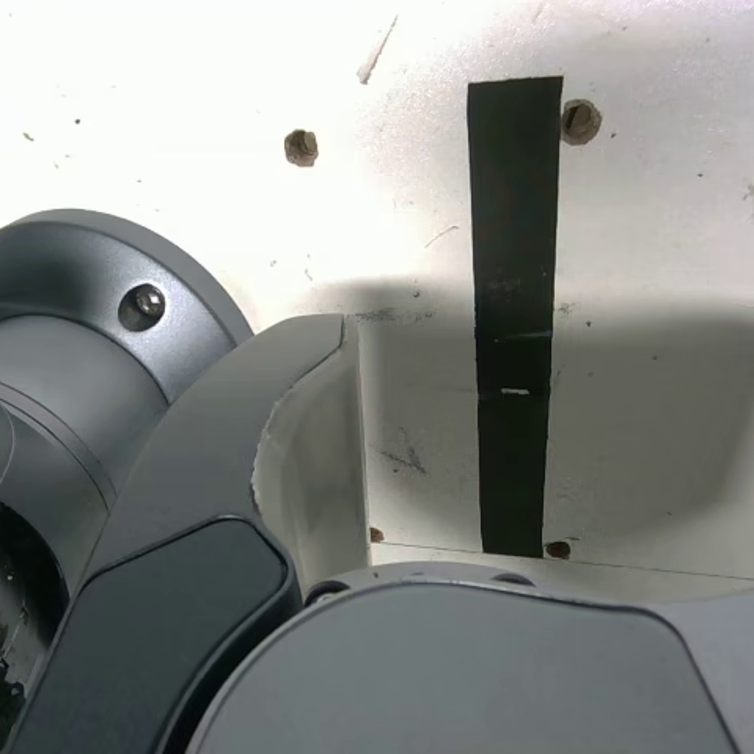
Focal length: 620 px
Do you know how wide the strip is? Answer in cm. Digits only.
2.0
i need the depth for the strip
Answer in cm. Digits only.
16.1
